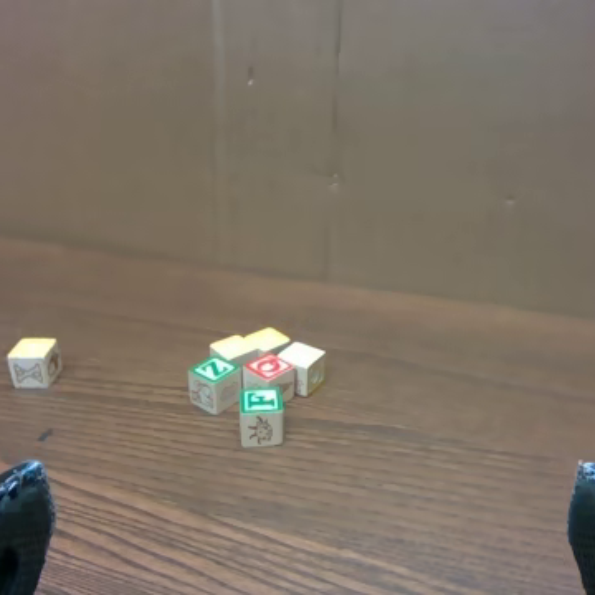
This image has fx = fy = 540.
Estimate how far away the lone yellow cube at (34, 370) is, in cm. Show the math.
Actual span ≈ 4.3 cm
Opposite edges: (34, 337), (34, 389)
Span in the image = 389 - 337 = 52 px
Distance = focal length * actual span / span in the image = 540 * 4.3 / 52 = 44.7 cm
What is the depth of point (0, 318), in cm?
55.1
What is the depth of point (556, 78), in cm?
50.0
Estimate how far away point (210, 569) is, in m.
0.294
